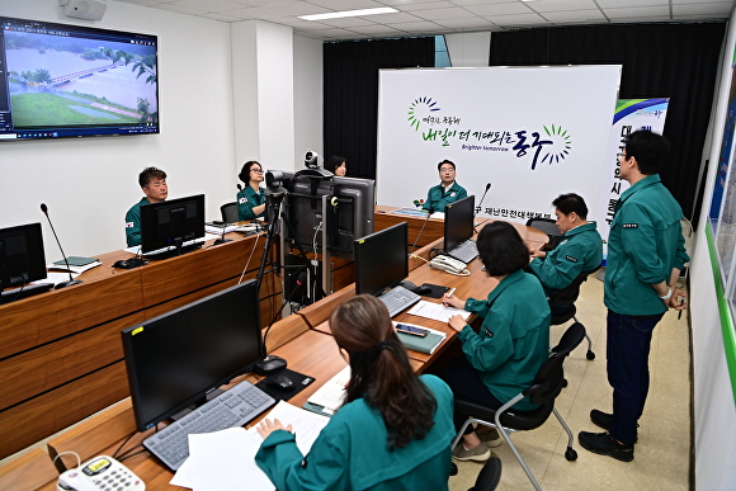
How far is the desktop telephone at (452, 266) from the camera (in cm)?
339.8
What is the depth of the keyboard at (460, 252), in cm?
373.4
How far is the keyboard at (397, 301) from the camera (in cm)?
278.1
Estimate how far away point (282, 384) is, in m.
1.90
